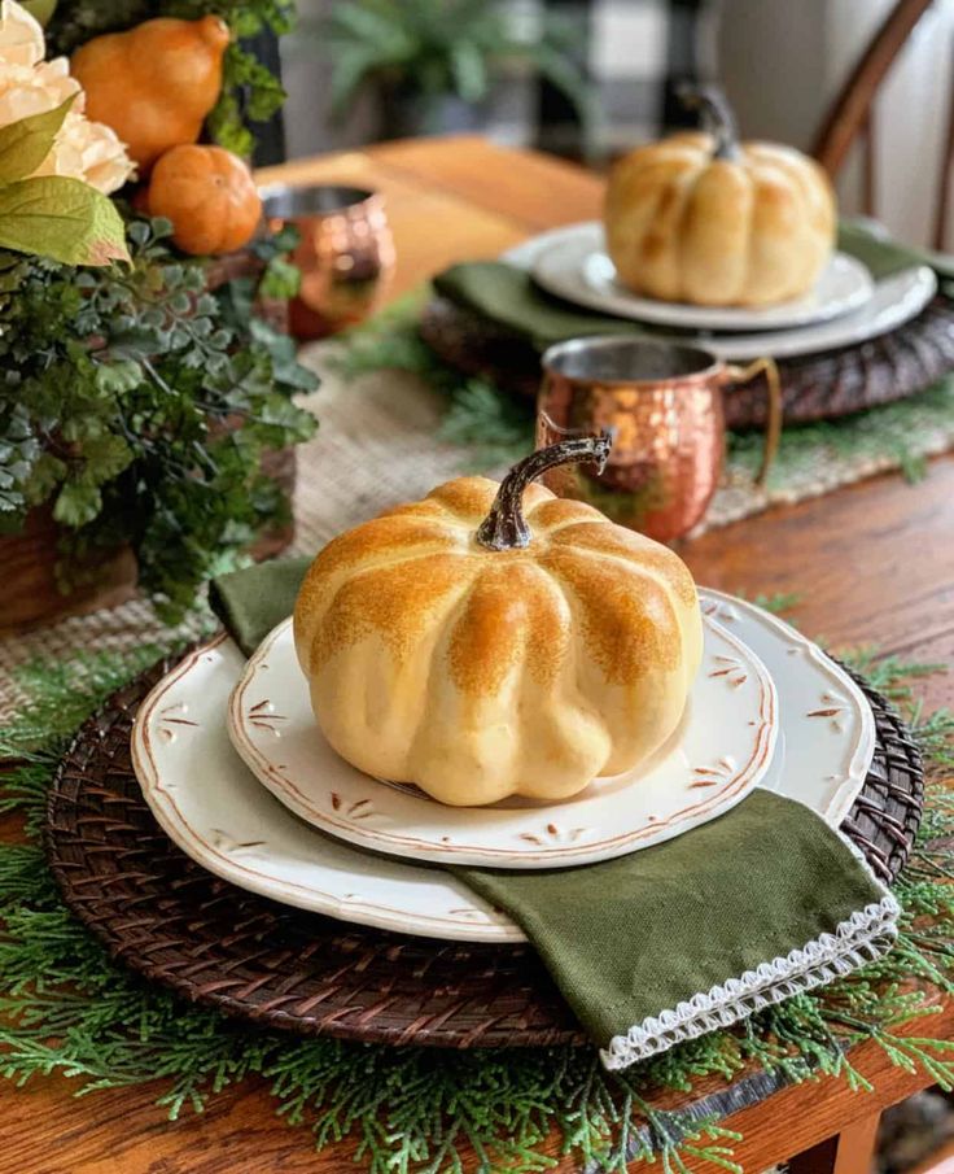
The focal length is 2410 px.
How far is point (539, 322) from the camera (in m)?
1.47
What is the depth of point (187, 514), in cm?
118.7
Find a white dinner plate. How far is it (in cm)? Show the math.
Pixel: (418, 891)
Opposite edges: (158, 819), (874, 730)
Size in the image = sqrt((874 - 158)^2 + (819 - 730)^2) = 722 px
Actual size ≈ 28.3 cm
Depth = focal length * actual size / size in the image = 2410 * 28.3 / 722 = 94.5 cm
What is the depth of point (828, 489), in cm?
137.0
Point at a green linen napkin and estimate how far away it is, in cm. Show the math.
Pixel: (663, 897)
Opposite edges: (211, 601), (828, 980)
Size in the image = sqrt((828 - 211)^2 + (980 - 601)^2) = 724 px
Actual size ≈ 26.5 cm
Depth = focal length * actual size / size in the image = 2410 * 26.5 / 724 = 88.2 cm
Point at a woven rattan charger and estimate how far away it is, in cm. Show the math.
Pixel: (337, 952)
Opposite edges: (71, 907), (895, 874)
Size in the image = sqrt((895 - 71)^2 + (907 - 874)^2) = 825 px
Actual size ≈ 30.6 cm
Depth = focal length * actual size / size in the image = 2410 * 30.6 / 825 = 89.4 cm
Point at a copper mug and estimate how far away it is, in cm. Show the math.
Pixel: (646, 427)
Opposite edges: (539, 393), (770, 463)
Size in the image = sqrt((770 - 539)^2 + (463 - 393)^2) = 241 px
Actual size ≈ 12.5 cm
Depth = focal length * actual size / size in the image = 2410 * 12.5 / 241 = 125.0 cm
